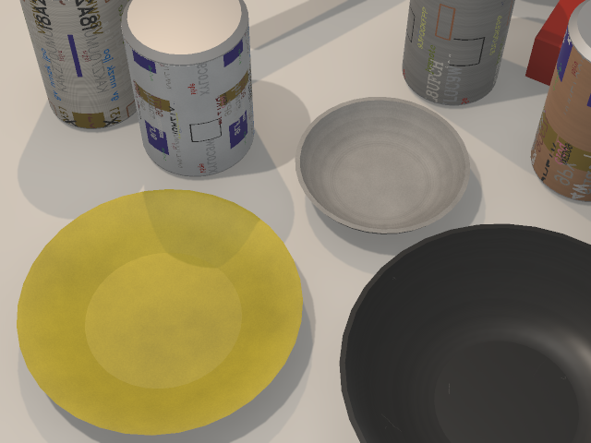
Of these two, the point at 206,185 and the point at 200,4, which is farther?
the point at 206,185

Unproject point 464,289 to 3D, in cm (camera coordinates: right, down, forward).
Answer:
(9.8, 3.9, 59.9)

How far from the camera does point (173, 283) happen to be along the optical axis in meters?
0.62

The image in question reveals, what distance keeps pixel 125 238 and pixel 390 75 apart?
0.732 ft

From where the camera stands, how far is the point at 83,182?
666mm

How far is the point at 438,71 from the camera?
676 millimetres

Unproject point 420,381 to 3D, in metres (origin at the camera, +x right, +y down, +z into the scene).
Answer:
(0.070, 0.089, 0.578)

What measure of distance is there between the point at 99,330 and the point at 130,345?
0.02m

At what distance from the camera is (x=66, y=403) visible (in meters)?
0.55

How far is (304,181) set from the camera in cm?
63.7

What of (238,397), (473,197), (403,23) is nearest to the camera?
(238,397)

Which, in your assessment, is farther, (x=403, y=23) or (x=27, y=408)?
(x=403, y=23)

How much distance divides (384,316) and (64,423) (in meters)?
0.19

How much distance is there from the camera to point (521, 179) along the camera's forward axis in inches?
26.26

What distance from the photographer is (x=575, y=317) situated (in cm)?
59.1

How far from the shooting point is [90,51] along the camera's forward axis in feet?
2.07

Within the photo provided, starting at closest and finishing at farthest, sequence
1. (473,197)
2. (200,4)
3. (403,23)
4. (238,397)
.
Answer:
(238,397), (200,4), (473,197), (403,23)

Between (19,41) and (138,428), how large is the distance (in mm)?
329

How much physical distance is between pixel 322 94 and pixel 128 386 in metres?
0.25

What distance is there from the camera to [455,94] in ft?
2.26

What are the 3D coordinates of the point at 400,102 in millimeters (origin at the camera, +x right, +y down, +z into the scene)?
(68, -77, 674)

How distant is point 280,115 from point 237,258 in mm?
125

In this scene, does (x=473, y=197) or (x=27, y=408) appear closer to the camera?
(x=27, y=408)
